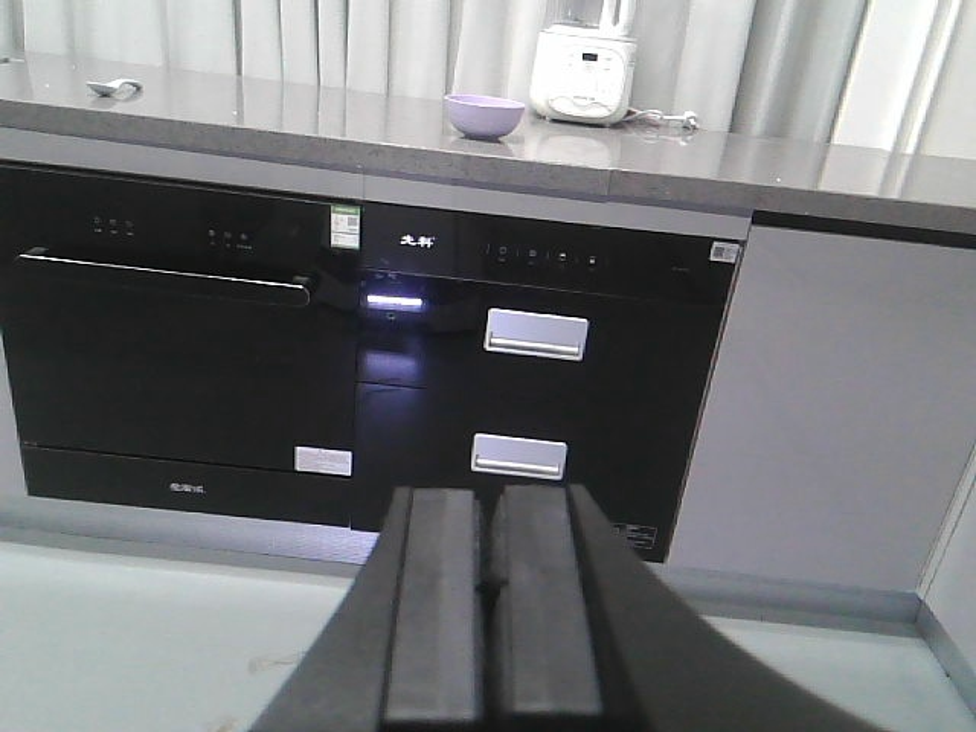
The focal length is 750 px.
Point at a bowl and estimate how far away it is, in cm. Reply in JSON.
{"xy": [484, 116], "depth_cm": 118.6}
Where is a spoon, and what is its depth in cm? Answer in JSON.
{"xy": [113, 87], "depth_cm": 122.9}
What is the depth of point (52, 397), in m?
1.296
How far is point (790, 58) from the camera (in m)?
1.652
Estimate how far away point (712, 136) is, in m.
1.581
